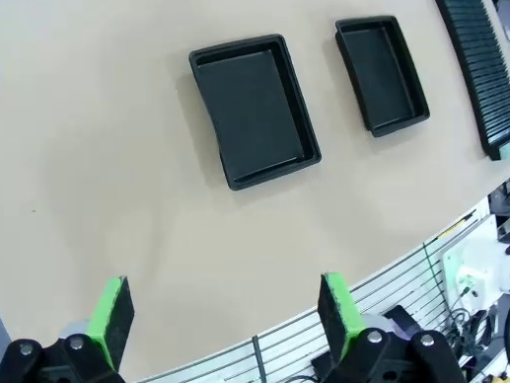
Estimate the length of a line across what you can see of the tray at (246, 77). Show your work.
True span ≈ 19.2 cm
Opposite edges: (234, 41), (276, 177)
Apparent span = √((276 - 234)² + (177 - 41)²) = 142 px
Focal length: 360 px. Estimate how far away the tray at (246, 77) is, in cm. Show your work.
Distance = focal length · true span / apparent span = 360 · 19.2 / 142 = 48.7 cm
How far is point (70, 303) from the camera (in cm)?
42.2
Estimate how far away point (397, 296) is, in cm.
70.7
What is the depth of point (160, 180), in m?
0.46
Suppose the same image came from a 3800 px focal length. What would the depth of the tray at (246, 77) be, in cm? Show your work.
Distance = focal length · true span / apparent span = 3800 · 19.2 / 142 = 513.8 cm
